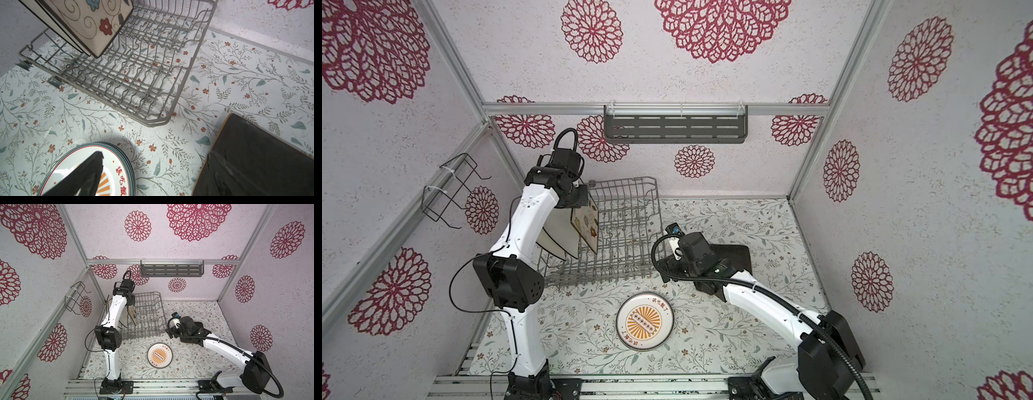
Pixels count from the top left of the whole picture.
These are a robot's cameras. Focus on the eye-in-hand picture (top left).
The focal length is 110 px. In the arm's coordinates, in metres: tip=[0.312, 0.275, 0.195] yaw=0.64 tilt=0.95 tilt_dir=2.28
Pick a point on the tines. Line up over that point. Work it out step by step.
Tines: at (135, 76)
Spot straight below the gripper: (162, 156)
Gap right in the image: about -0.072 m
Gap up in the image: about 0.205 m
Image right, in the arm's axes = (cos(yaw), sin(yaw)) = (cos(0.64), sin(0.64)) = (0.802, 0.597)
Image up, in the arm's axes = (-sin(yaw), cos(yaw)) = (-0.597, 0.802)
Move = gap right * image right + gap up * image up = -0.072 * (0.802, 0.597) + 0.205 * (-0.597, 0.802) = (-0.180, 0.121) m
Target = tip + move = (0.312, 0.275) + (-0.180, 0.121) = (0.132, 0.396) m
Length of the move = sqrt((-0.180)^2 + 0.121^2) = 0.217 m
Lined up already (within 0.02 m)? 0.217 >= 0.02, so no
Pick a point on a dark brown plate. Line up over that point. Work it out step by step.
Dark brown plate: at (254, 161)
Spot straight below the gripper: (162, 156)
Gap right in the image: about 0.189 m
Gap up in the image: about -0.010 m
Image right, in the arm's axes = (cos(yaw), sin(yaw)) = (cos(0.64), sin(0.64)) = (0.802, 0.597)
Image up, in the arm's axes = (-sin(yaw), cos(yaw)) = (-0.597, 0.802)
Move = gap right * image right + gap up * image up = 0.189 * (0.802, 0.597) + (-0.010) * (-0.597, 0.802) = (0.158, 0.105) m
Target = tip + move = (0.312, 0.275) + (0.158, 0.105) = (0.470, 0.380) m
Length of the move = sqrt(0.158^2 + 0.105^2) = 0.190 m
Lined up already (within 0.02 m)? 0.190 >= 0.02, so no
